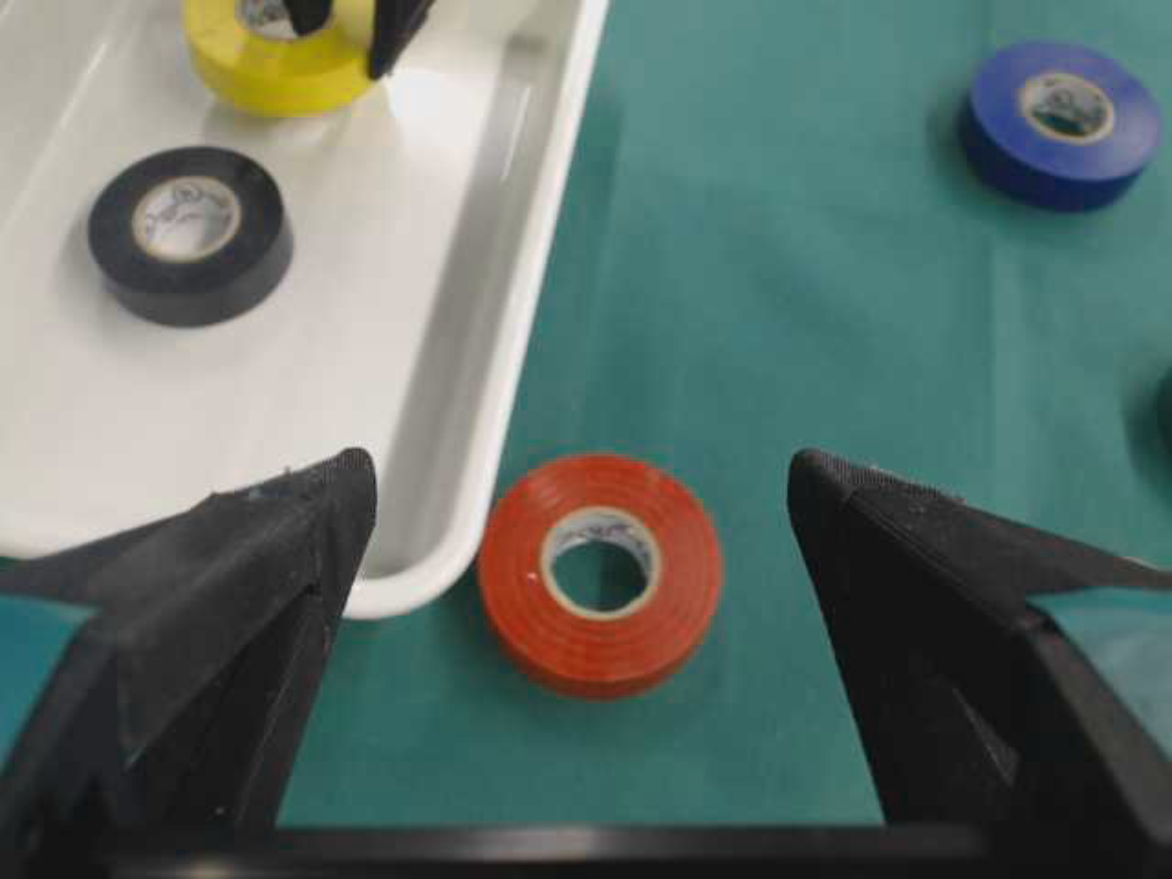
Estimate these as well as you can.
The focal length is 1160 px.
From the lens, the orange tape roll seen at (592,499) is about 14.3 inches away.
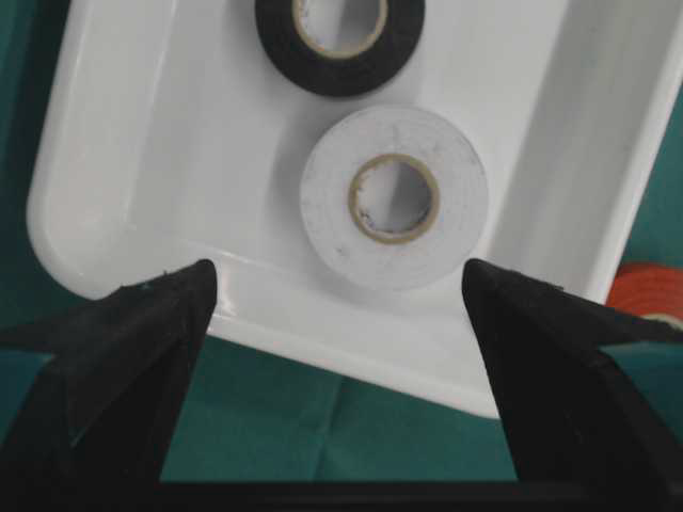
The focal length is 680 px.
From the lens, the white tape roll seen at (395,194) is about 11.6 inches away.
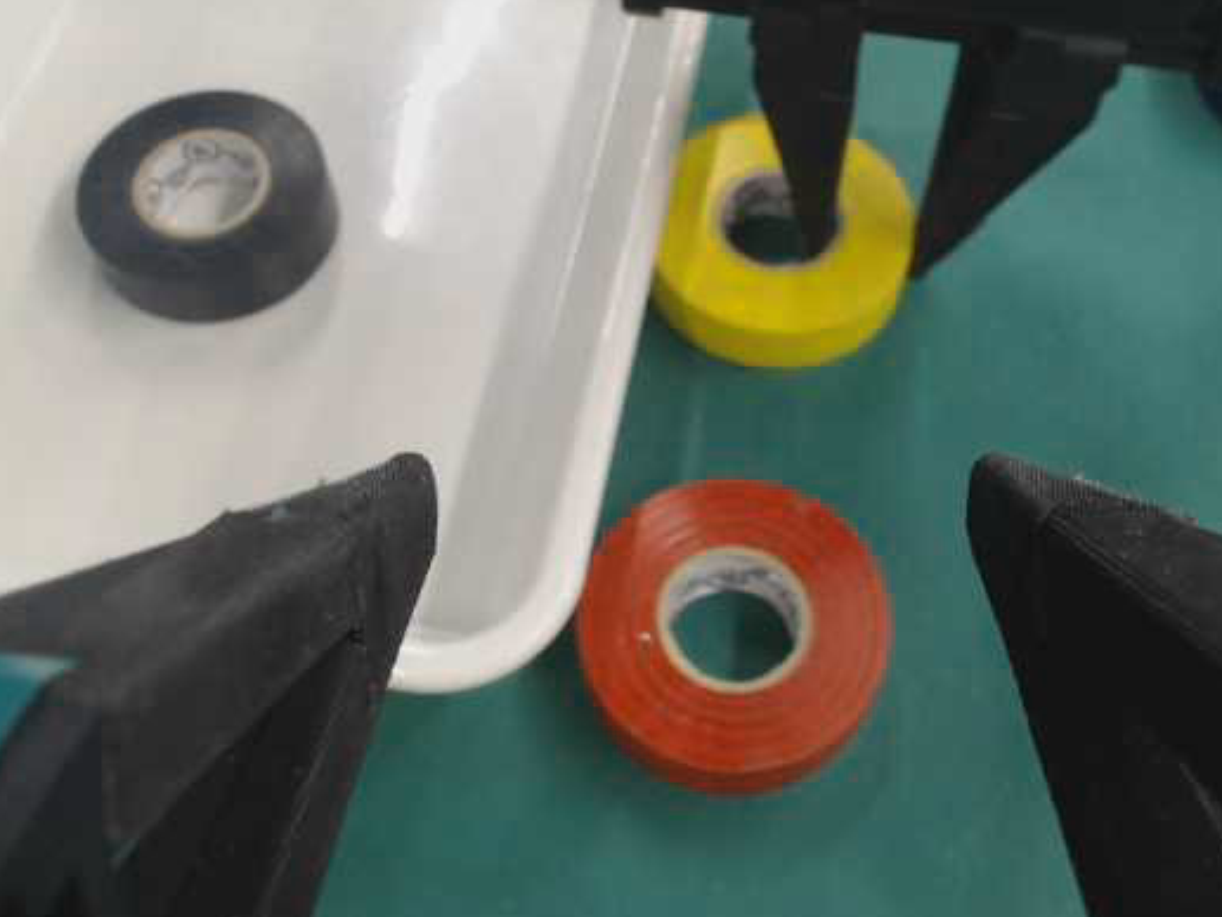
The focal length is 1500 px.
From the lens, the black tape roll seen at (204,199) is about 16.5 inches away.
